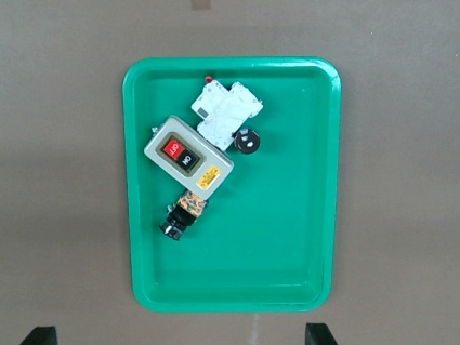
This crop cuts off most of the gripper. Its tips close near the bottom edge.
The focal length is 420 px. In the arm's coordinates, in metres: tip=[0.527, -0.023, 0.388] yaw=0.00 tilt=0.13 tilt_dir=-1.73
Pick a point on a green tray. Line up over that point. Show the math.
Green tray: at (258, 251)
Where the gripper would land: (207, 163)
Offset right in the picture ~ 0.066 m
Offset up in the picture ~ -0.134 m
Picture right, in the arm's axes = (cos(yaw), sin(yaw)) = (cos(0.00), sin(0.00)) = (1.000, 0.000)
Picture up, in the arm's axes = (-sin(yaw), cos(yaw)) = (0.000, 1.000)
Move = offset right * picture right + offset up * picture up = 0.066 * (1.000, 0.000) + (-0.134) * (0.000, 1.000) = (0.066, -0.134) m
New position = tip + move = (0.527, -0.023) + (0.066, -0.134) = (0.593, -0.157) m
Distance to move = sqrt(0.066**2 + (-0.134)**2) = 0.149 m
Lined up before the move (within 0.02 m)? 0.149 >= 0.02, so no
